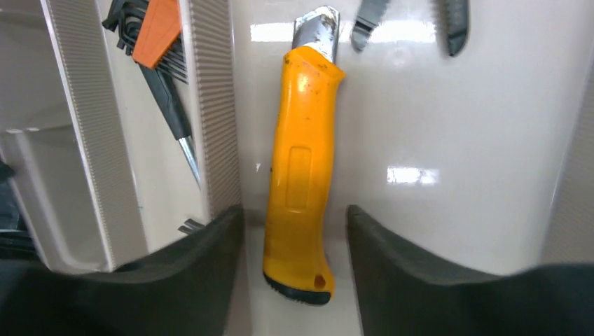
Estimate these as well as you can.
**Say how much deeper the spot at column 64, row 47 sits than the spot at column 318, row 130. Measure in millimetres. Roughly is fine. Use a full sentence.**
The range offset of the spot at column 64, row 47 beyond the spot at column 318, row 130 is 56 millimeters.

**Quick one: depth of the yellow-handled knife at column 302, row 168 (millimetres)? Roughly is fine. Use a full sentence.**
The photo places the yellow-handled knife at column 302, row 168 at a depth of 136 millimeters.

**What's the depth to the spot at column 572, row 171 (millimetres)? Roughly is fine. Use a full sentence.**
Measured from the camera, the spot at column 572, row 171 is 139 millimeters away.

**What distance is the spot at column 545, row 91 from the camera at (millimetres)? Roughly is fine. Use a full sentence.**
Seen from the camera, the spot at column 545, row 91 lies at a depth of 135 millimeters.

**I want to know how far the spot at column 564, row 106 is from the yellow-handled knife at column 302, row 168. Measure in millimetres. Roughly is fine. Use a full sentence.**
Going straight from the spot at column 564, row 106 to the yellow-handled knife at column 302, row 168 covers 122 millimeters.

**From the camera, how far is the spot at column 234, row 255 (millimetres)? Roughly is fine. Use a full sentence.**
The camera sees the spot at column 234, row 255 at a depth of 126 millimeters.

